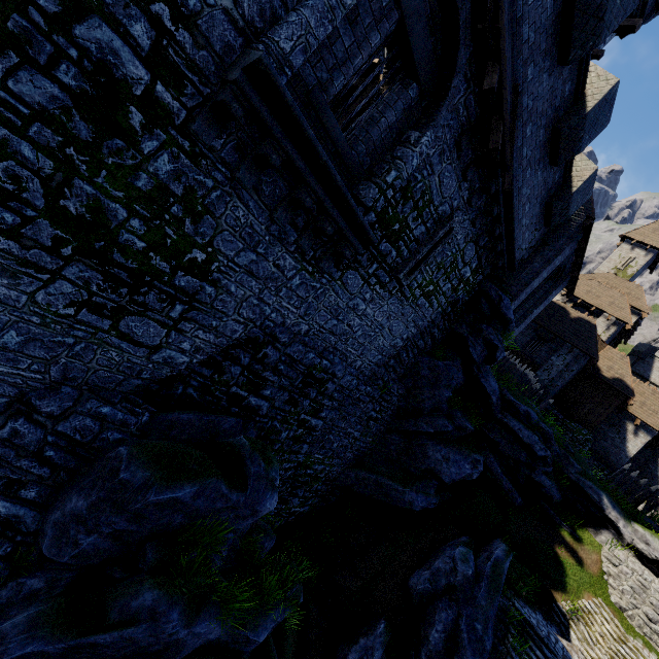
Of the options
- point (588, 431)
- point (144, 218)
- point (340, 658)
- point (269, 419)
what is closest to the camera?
point (144, 218)

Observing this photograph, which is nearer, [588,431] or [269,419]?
[269,419]

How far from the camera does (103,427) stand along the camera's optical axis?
6230mm

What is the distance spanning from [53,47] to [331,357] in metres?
8.17

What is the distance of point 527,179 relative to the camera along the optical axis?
9.93 m

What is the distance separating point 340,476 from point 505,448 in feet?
28.1

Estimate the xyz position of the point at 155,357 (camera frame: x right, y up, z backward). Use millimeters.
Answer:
(-3530, -576, -6703)

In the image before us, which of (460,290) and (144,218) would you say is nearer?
(144,218)

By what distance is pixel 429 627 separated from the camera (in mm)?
11562

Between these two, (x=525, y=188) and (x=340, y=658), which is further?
(x=340, y=658)

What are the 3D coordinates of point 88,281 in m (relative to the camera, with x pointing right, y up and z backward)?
(-3.78, 0.75, -5.16)

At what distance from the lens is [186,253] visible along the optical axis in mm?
5789

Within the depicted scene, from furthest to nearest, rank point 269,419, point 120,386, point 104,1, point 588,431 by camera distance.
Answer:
point 588,431
point 269,419
point 120,386
point 104,1

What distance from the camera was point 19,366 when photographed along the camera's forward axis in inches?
210

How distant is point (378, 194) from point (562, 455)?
19499 mm

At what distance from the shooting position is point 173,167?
4898mm

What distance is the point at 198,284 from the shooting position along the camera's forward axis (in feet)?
20.6

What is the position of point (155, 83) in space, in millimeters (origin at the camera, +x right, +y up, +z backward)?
(-2234, 3162, -4242)

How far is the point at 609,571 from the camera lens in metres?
17.0

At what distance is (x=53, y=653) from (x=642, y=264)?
47948mm

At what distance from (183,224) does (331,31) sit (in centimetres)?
396

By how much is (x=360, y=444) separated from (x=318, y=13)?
44.3 feet

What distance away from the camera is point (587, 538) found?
17828 mm
